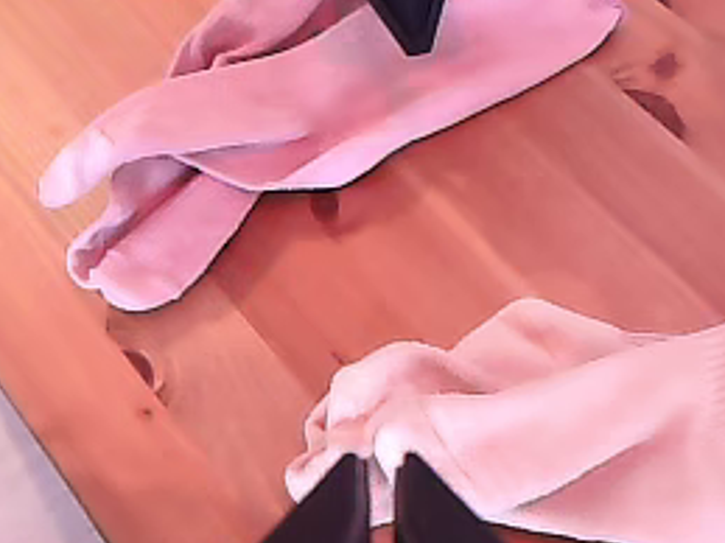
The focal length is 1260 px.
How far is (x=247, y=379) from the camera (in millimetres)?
465

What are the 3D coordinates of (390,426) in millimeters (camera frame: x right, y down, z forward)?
(9, 48, 390)

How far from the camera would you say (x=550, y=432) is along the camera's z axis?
0.388m

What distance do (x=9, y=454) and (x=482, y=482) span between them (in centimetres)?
99.6

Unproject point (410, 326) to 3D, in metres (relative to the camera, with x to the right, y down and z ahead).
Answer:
(0.018, 0.020, 0.473)

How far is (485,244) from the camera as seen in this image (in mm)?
490

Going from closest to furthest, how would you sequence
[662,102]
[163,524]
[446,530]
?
[446,530]
[163,524]
[662,102]

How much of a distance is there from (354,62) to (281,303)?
107 millimetres

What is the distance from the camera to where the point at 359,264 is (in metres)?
0.487

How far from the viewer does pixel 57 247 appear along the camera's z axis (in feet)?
1.625

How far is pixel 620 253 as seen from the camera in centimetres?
48.6

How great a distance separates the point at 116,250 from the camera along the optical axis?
472mm

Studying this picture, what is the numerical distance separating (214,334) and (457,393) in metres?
0.122

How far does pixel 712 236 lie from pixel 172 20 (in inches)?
9.73

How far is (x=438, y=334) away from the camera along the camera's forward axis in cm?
47.1

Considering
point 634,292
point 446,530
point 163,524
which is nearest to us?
point 446,530

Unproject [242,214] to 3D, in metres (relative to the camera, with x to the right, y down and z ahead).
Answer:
(-0.047, -0.022, 0.491)

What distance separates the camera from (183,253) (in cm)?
47.8

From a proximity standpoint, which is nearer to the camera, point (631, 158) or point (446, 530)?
point (446, 530)

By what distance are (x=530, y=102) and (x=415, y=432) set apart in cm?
19.2

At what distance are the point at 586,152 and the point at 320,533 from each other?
417mm

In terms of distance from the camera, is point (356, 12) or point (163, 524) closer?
point (163, 524)

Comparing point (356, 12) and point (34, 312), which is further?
point (356, 12)
